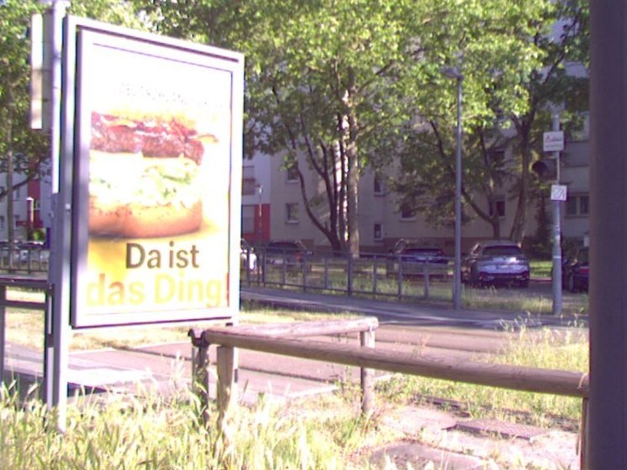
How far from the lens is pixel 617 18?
203 cm

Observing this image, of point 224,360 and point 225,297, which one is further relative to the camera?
point 224,360

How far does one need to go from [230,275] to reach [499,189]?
133ft

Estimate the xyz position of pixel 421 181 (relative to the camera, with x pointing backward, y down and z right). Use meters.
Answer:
(-45.18, -2.78, 5.85)

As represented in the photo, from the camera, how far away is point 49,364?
9.12 m

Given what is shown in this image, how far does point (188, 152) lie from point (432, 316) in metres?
10.3

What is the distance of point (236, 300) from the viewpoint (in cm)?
628

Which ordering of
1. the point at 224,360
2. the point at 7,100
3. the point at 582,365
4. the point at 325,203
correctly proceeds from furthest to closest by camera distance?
the point at 325,203, the point at 7,100, the point at 224,360, the point at 582,365

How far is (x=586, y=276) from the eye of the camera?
76.3 feet

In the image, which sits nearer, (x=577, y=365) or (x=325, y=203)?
(x=577, y=365)

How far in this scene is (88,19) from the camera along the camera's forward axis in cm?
547

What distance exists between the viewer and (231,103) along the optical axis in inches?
246

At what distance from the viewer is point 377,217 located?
5316 centimetres

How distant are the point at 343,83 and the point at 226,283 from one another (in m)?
27.5

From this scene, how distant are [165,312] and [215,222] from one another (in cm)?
74

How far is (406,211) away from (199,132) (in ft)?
133

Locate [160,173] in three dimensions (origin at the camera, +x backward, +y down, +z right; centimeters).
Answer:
(-588, -42, -105)

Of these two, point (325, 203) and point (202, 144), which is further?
point (325, 203)

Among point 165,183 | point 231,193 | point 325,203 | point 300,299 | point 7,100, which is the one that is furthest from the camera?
point 325,203

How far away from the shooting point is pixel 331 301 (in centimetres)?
1788

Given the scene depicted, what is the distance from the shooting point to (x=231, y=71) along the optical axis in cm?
629

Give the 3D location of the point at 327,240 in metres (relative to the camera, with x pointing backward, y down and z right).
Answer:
(-43.95, 0.24, 0.79)

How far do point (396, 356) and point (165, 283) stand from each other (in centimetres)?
475
